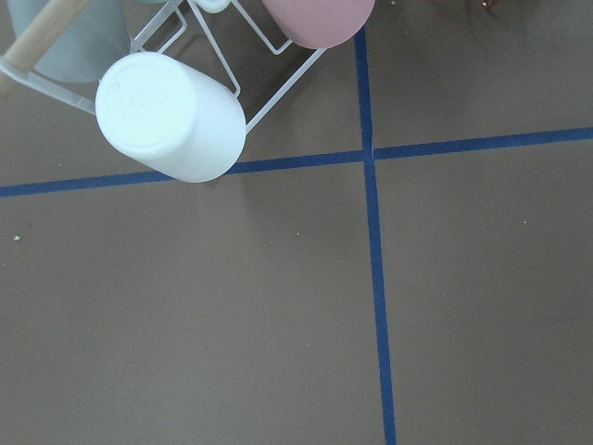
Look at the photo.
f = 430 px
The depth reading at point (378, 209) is 38 cm.
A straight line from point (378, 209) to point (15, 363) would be 38 cm long.
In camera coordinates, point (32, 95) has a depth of 41 cm.
